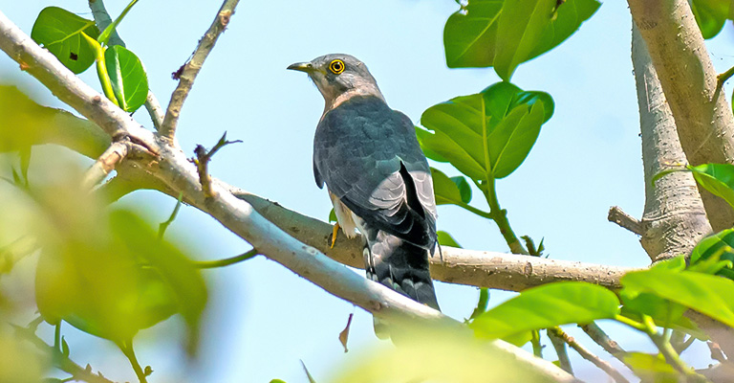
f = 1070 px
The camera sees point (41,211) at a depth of 35.5 cm.
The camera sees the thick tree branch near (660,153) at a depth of 97.2 cm.
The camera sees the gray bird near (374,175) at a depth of 108.2 cm.
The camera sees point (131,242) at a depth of 36.6 cm.
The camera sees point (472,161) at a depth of 93.1 cm.
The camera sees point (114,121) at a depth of 59.7 cm.
